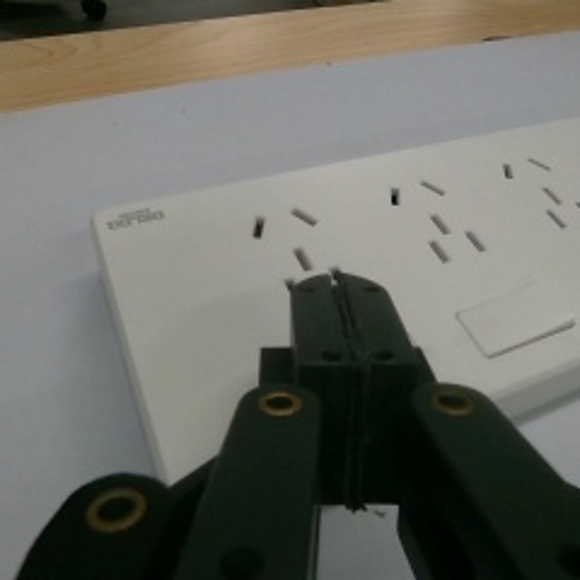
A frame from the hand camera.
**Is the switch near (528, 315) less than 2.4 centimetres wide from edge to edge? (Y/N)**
Y.

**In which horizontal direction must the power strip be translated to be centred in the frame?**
left

